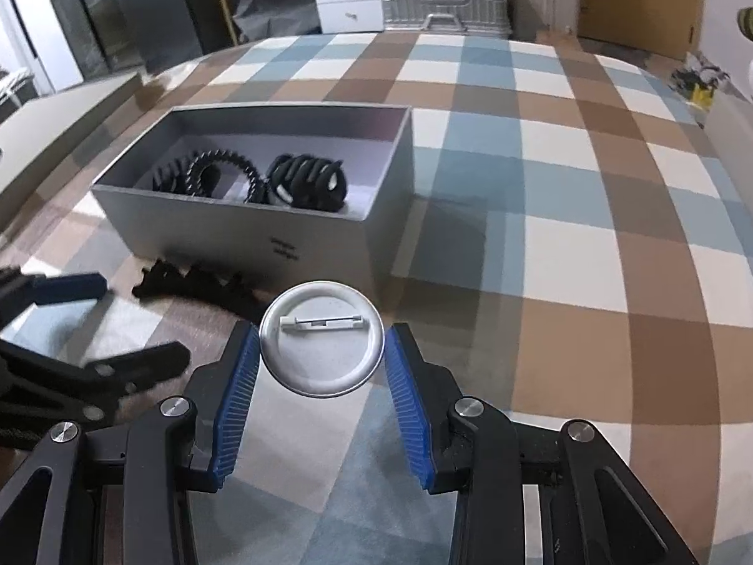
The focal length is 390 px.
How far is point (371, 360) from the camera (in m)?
0.123
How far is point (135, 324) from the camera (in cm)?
21.1
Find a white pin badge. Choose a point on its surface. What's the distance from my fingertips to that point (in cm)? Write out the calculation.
Where the fingertips would meet: pixel (327, 339), depth: about 12.9 cm
White pin badge: pixel (321, 343), depth: about 12.6 cm
Forward = object depth - fingertip depth = 12.6 - 12.9 = -0.3 cm
Right of the fingertips: about -0.2 cm
Down from the fingertips: about 0.0 cm
Distance = sqrt(forward^2 + right^2 + down^2) = sqrt((-0.3)^2 + (-0.2)^2 + 0.0^2) = 0.4 cm
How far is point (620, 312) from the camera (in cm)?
15.8
